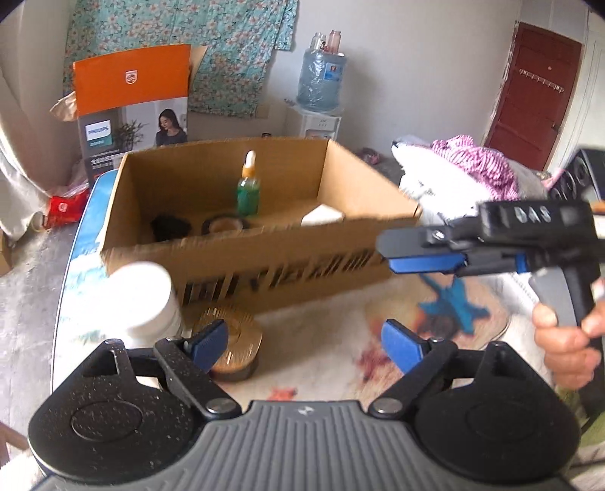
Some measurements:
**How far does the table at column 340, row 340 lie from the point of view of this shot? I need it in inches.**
11.3 in.

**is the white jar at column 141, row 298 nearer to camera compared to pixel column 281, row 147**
Yes.

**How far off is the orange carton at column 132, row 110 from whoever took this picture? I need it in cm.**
79.3 cm.

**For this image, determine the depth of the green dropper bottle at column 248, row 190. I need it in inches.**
15.5 in.

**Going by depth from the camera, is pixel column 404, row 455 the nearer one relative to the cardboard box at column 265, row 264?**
Yes.

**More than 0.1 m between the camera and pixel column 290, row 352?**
Yes.

